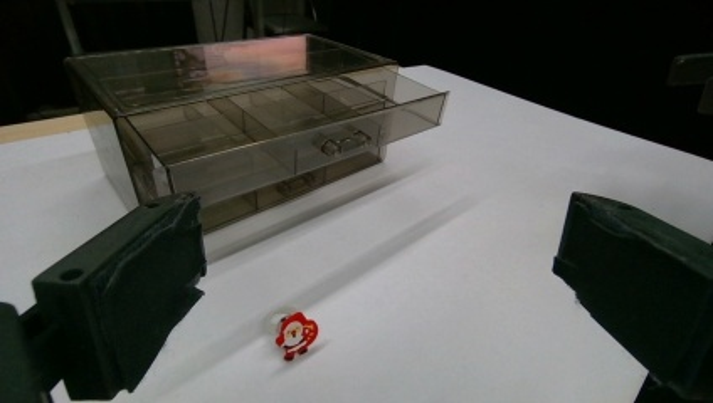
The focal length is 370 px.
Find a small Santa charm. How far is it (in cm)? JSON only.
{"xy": [298, 329], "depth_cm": 19.9}
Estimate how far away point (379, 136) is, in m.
0.264
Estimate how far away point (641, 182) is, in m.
0.408
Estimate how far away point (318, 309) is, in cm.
23.1
